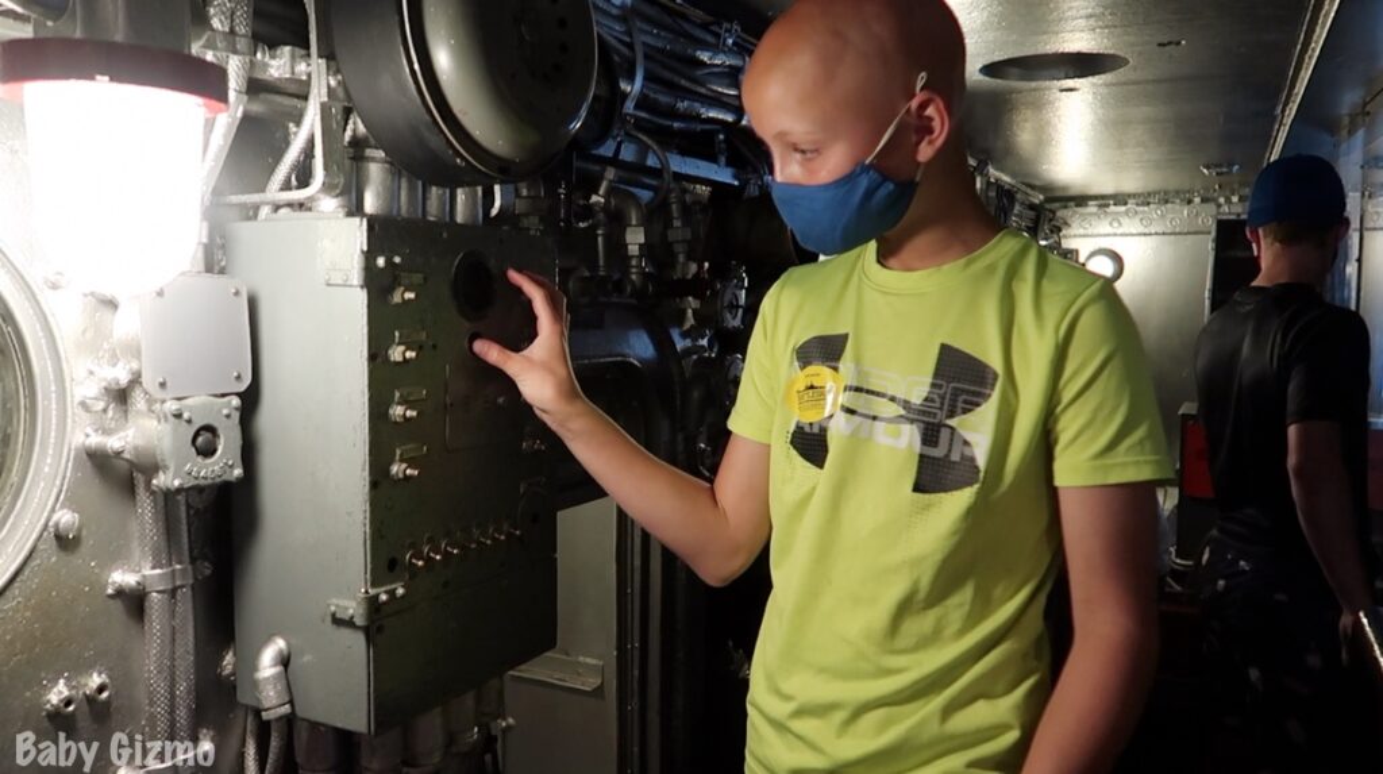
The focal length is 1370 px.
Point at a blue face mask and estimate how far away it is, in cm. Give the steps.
Pixel: (848, 201)
Edges: (796, 234), (920, 168)
Size in the image = sqrt((920 - 796)**2 + (234 - 168)**2) = 140 px
Real size ~ 12.2 cm
Distance from the camera = focal length * real size / size in the image = 1370 * 12.2 / 140 = 119.4 cm
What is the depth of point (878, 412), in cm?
117.8
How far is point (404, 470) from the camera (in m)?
1.43
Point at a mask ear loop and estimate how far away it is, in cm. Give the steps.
Pixel: (898, 123)
Edges: (871, 164), (923, 70)
Size in the image = sqrt((923 - 871)**2 + (164 - 70)**2) = 107 px
Real size ~ 8.9 cm
Distance from the camera = focal length * real size / size in the image = 1370 * 8.9 / 107 = 114.0 cm
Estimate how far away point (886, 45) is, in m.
1.14
